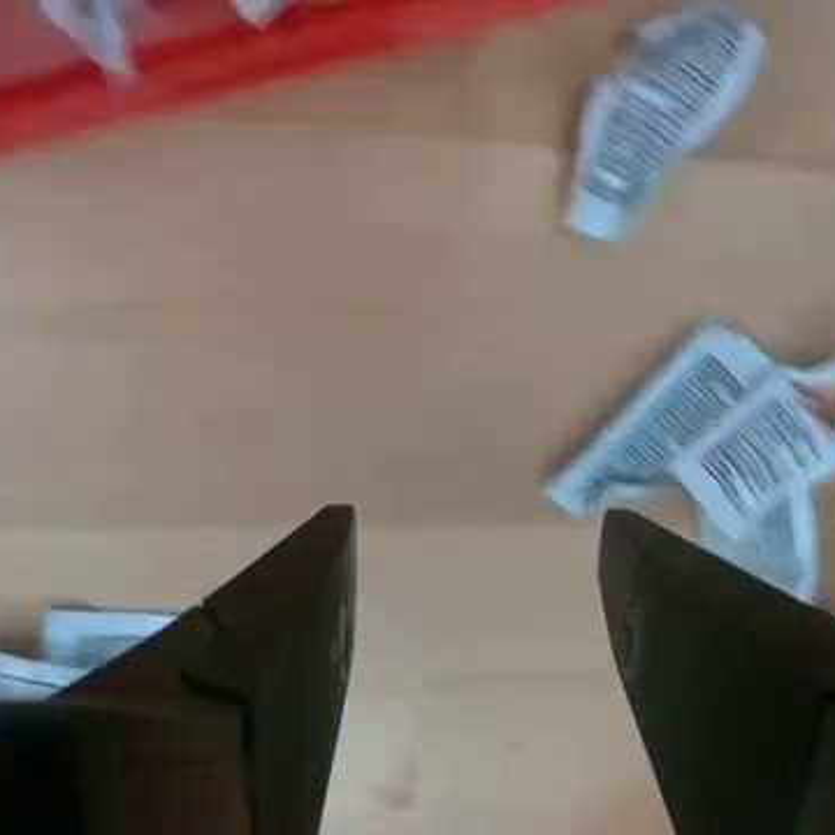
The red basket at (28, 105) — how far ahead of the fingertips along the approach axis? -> Looks like 7 cm.
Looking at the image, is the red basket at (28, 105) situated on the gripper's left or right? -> left
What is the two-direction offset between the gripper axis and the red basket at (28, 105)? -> Shift 9 cm left and 6 cm up.
